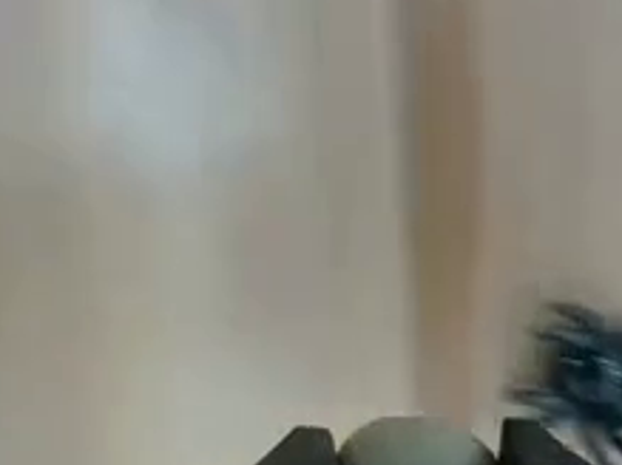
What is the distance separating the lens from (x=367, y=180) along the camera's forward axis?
144 mm

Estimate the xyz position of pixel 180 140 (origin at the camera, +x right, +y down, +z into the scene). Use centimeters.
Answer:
(-2.0, -1.4, 14.3)

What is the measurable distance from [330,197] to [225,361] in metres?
0.03

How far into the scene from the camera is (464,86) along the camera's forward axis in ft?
0.46

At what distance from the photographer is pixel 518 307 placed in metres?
0.15

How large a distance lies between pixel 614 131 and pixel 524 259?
24mm

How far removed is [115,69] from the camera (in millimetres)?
142

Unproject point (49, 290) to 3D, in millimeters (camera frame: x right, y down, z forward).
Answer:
(-41, 9, 148)

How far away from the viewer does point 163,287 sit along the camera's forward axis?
147 mm

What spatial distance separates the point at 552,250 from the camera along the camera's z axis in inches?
5.71

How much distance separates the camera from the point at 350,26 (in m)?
0.14

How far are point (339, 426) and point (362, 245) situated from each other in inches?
1.21

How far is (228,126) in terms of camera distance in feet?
0.47

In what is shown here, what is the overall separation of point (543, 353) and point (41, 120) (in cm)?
8.6

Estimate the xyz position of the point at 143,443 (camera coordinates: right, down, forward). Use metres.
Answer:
(-0.028, 0.035, 0.152)

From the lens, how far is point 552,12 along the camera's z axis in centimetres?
13.9
